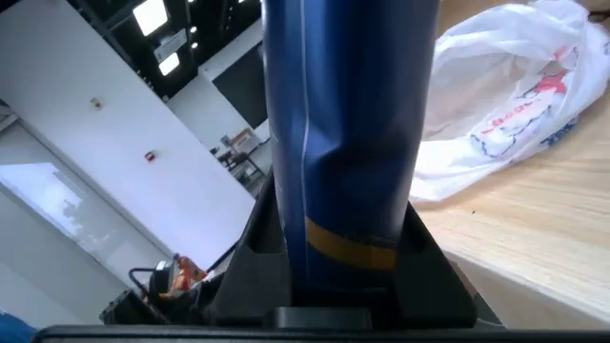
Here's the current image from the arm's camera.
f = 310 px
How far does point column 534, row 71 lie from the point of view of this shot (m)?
Point column 534, row 71 sits about 0.475 m away.
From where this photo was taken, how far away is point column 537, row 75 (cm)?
Looks like 46.6 cm.
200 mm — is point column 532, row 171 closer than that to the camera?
Nope.
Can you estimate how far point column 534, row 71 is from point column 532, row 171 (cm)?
About 23.0 cm apart.
